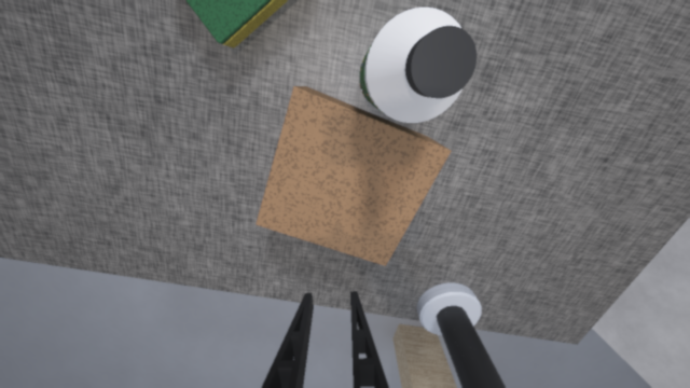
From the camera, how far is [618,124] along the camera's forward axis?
0.267 m

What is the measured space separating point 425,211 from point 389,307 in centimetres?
17.2

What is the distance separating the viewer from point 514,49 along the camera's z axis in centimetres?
23.9

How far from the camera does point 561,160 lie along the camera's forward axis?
283 mm

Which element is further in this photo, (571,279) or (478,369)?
(571,279)

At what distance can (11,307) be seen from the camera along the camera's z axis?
5.340 feet

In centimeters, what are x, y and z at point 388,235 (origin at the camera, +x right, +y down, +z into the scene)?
(4.4, 4.2, 24.4)

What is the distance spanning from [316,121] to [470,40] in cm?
12.1

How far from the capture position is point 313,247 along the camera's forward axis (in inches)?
13.16

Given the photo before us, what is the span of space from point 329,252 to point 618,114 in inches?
14.38

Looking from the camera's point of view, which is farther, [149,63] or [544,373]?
[544,373]

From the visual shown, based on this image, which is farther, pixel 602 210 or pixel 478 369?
pixel 602 210

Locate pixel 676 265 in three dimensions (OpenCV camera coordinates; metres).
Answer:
(0.514, 0.111, 0.378)

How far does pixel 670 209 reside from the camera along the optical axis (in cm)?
30.8

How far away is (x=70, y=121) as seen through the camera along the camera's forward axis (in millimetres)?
268

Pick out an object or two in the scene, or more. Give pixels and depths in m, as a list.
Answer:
- box (347, 177): 0.220 m
- bottle (425, 68): 0.114 m

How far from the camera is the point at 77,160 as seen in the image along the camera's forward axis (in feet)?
0.939

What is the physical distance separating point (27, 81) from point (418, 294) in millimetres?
529
